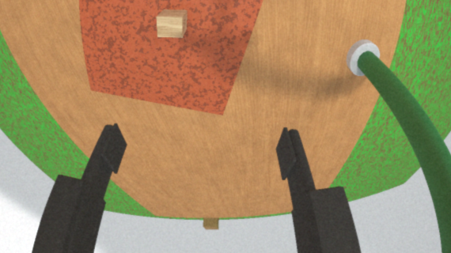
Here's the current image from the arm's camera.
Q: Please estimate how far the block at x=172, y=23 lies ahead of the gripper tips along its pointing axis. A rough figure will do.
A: approx. 25 cm
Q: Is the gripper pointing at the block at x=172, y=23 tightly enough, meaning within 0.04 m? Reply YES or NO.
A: NO
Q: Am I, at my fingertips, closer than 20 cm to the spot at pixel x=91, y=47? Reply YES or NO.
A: NO
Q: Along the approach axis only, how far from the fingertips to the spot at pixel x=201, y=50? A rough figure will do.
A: approx. 30 cm
